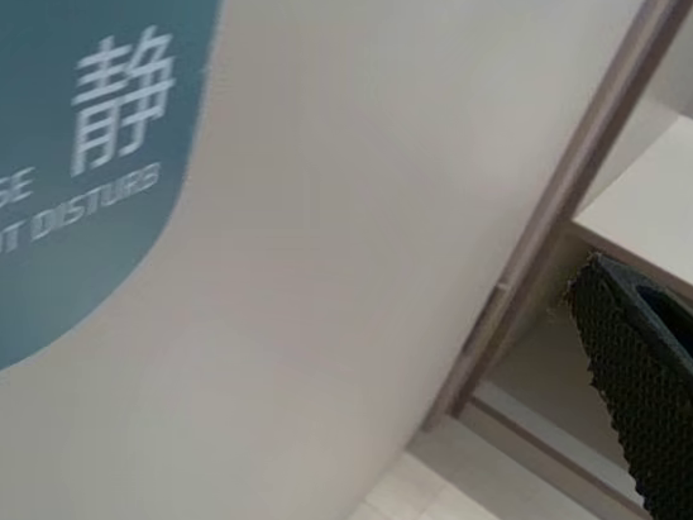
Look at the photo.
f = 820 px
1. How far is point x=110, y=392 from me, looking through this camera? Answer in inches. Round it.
14in
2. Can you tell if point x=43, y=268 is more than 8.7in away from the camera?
no
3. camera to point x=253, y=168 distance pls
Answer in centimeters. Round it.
36cm
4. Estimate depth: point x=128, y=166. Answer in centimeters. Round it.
18cm
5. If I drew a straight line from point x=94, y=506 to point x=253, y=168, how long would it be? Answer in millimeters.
186mm
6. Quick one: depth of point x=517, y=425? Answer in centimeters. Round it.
130cm
